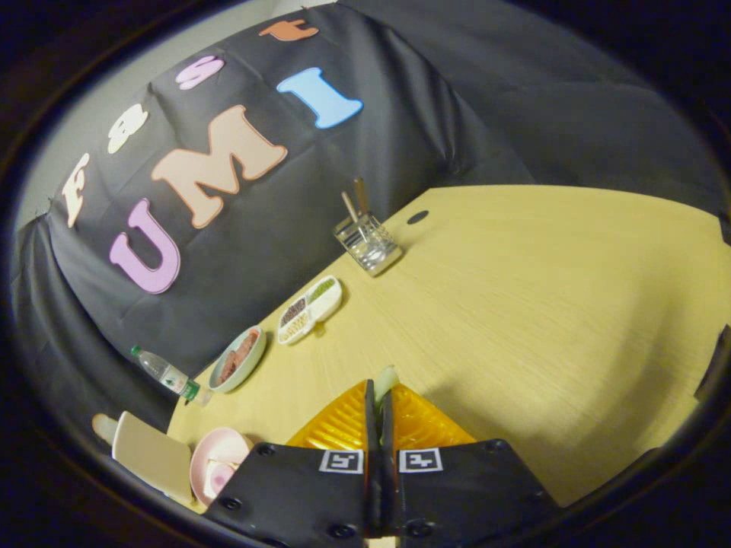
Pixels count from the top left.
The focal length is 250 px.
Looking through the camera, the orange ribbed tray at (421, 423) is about 8.7 centimeters away.
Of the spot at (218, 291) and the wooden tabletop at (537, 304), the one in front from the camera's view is the wooden tabletop at (537, 304).
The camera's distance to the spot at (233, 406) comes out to 35.1 centimeters.
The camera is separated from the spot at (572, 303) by 15.0 centimeters.
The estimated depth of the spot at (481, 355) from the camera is 18.0 centimeters.
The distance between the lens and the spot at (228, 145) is 60.2 centimeters.
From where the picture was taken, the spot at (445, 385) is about 17.7 centimeters away.
